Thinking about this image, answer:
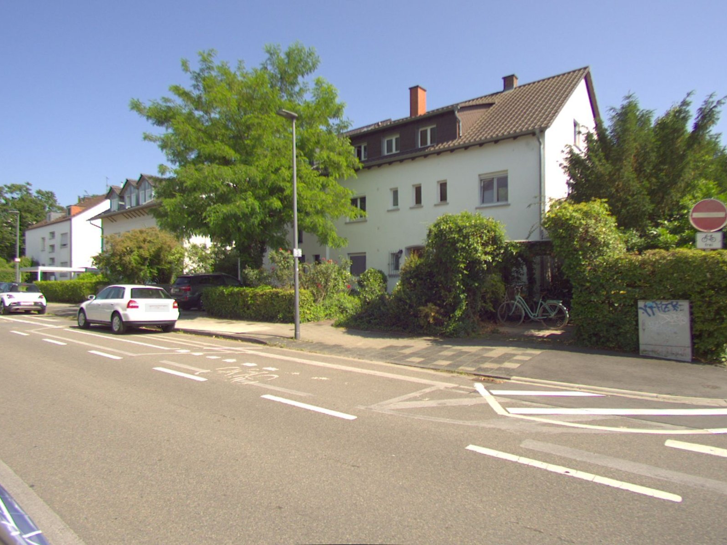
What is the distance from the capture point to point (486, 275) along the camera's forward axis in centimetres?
1172

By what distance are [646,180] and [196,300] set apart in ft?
57.6

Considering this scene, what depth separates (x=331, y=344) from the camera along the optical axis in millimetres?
11569

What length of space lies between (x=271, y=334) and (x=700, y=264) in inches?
401

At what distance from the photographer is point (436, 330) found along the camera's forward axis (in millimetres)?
11744

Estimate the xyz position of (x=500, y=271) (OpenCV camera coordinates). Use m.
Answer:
(3.54, -0.02, 11.83)

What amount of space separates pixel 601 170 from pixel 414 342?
6520mm

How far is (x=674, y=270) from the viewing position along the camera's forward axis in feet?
27.4

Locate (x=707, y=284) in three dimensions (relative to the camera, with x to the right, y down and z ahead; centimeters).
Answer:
(610, 21, 817)

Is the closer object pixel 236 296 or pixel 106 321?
pixel 106 321

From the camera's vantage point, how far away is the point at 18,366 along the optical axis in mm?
8092

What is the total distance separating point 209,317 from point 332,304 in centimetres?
546

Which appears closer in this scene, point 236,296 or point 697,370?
point 697,370

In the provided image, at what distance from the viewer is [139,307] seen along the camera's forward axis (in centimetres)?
1280

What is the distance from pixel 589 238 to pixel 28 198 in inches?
3147

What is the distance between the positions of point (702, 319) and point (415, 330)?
6089 mm

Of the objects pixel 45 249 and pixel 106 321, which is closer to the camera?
pixel 106 321

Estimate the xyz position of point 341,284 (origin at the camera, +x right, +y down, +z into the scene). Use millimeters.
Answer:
(-822, 443, 17117)

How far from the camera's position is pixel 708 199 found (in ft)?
37.8

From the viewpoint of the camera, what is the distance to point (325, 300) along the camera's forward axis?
16.9 m

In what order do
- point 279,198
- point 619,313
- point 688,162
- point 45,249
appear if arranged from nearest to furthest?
point 619,313, point 688,162, point 279,198, point 45,249

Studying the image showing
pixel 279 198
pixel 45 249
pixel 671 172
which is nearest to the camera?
pixel 671 172

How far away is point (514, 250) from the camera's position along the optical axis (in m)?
11.0
